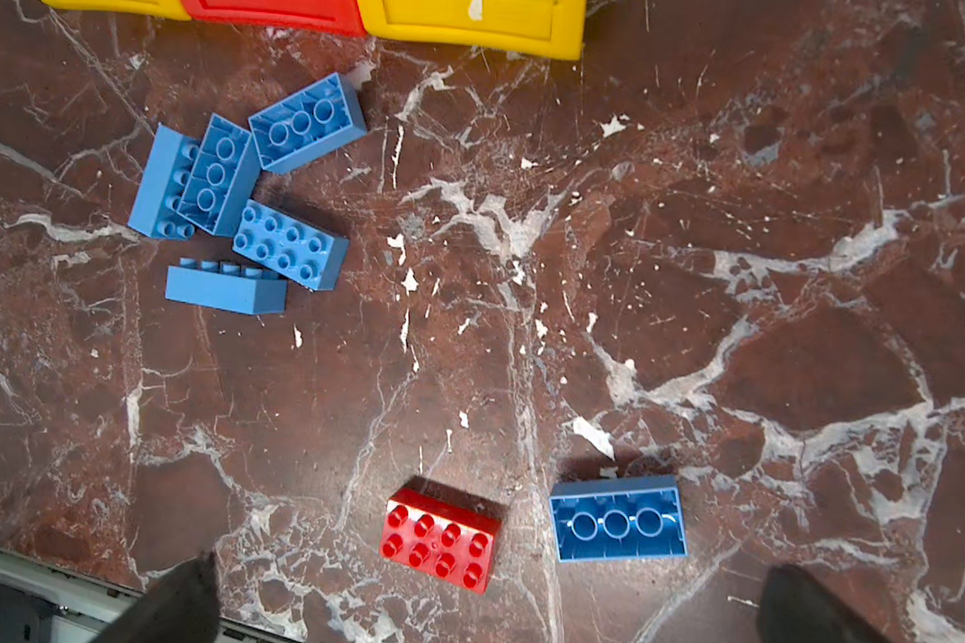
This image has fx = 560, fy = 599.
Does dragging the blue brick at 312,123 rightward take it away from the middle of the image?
No
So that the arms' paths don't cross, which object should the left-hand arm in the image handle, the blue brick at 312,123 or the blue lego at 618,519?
The blue brick
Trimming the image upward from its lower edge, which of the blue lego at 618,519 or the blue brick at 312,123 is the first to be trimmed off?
The blue lego
